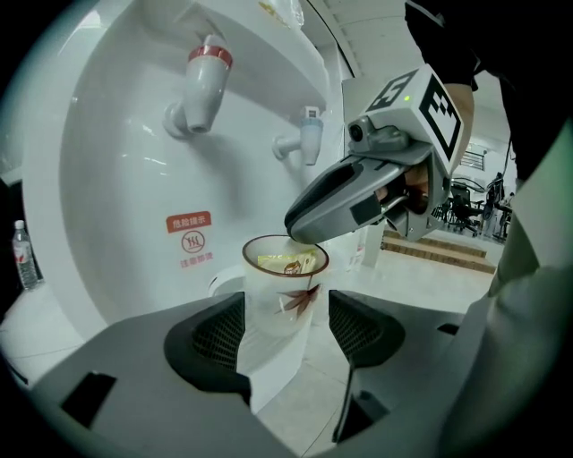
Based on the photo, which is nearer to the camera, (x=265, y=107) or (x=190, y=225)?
(x=190, y=225)

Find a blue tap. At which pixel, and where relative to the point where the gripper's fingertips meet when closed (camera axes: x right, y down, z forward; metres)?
(305,139), offset (0.011, -0.147, 0.016)

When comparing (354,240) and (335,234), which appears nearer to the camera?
(335,234)

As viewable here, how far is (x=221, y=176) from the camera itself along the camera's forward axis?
0.112m

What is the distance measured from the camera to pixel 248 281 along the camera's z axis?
103 mm

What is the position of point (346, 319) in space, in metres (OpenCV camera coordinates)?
(0.035, 0.055, 0.068)

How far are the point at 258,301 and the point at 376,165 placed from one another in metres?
0.150

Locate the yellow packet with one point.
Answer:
[285,262]

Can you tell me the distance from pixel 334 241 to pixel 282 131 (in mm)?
501

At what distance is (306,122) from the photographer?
119 mm

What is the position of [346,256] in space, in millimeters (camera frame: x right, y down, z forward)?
(285, 137, 622)

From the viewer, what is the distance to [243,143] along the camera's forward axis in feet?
0.396

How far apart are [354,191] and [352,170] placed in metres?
0.051

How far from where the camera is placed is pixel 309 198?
147mm

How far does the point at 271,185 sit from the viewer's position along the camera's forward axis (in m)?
0.163

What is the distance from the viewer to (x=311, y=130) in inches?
4.77

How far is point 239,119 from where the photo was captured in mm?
109

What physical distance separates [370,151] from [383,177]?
1.90 inches

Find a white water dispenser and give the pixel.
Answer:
[117, 162]

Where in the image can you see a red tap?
(205, 81)

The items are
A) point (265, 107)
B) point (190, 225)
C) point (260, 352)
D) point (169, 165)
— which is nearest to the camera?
point (169, 165)
